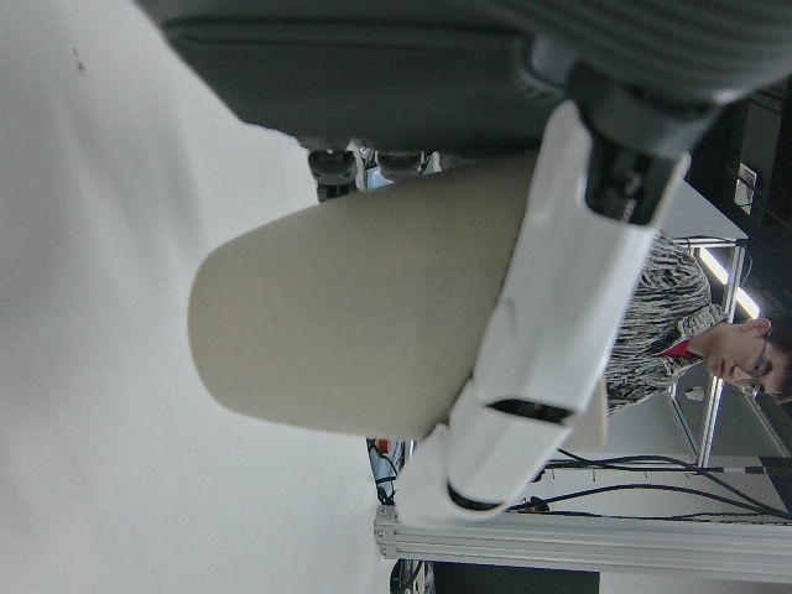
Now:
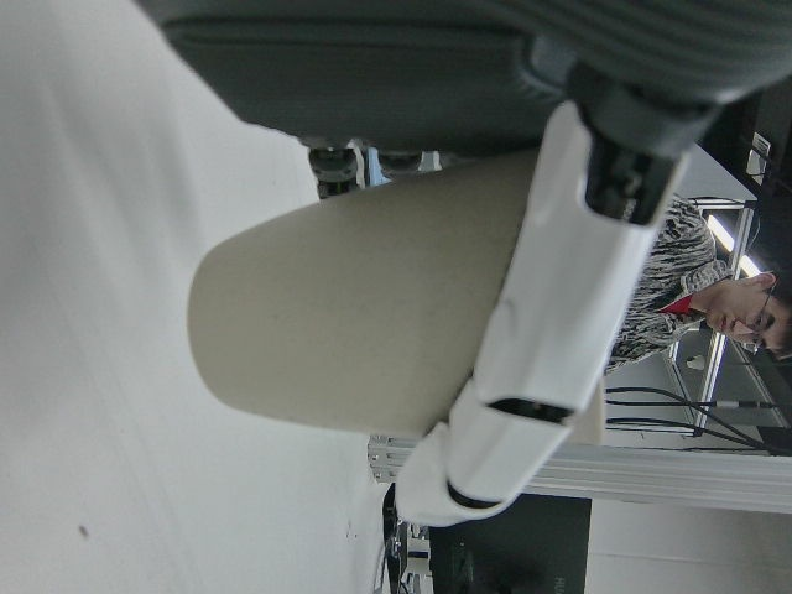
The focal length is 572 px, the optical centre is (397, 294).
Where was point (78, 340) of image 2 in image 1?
[96, 500]
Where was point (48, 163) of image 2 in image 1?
[69, 335]
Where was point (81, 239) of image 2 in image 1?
[99, 399]
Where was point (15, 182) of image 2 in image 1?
[38, 363]
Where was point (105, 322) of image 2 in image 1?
[122, 474]
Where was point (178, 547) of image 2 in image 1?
out of view
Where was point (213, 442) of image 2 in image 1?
[224, 563]
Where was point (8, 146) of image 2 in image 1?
[31, 330]
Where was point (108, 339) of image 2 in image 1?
[124, 490]
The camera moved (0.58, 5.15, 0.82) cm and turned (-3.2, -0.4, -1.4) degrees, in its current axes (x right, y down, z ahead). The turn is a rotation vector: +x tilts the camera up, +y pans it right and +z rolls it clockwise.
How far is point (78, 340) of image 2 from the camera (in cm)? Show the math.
Same point in image 1: (96, 500)
Lens distortion: small
Corrected for the turn = (96, 500) rotated by (3.2, 0.4, 1.4) degrees = (102, 457)
Disparity in y = 457 - 340 = 117 px
Pixels from centre = 457 - 294 = 163 px
Depth = (focal length × move down - pixels from centre × move ahead) / disparity = (572 × 5.15 - 163 × 0.82) / 117 = (2945.8 - 133.66) / 117 = 2812.14 / 117 = 24.0 cm
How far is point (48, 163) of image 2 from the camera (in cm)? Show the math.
Same point in image 1: (69, 335)
Lens distortion: small
Corrected for the turn = (69, 335) rotated by (3.2, 0.4, 1.4) degrees = (74, 295)
Disparity in y = 295 - 163 = 132 px
Pixels from centre = 295 - 294 = 1 px
Depth = (focal length × move down - pixels from centre × move ahead) / disparity = (572 × 5.15 - 1 × 0.82) / 132 = (2945.8 - 0.82) / 132 = 2944.98 / 132 = 22.3 cm
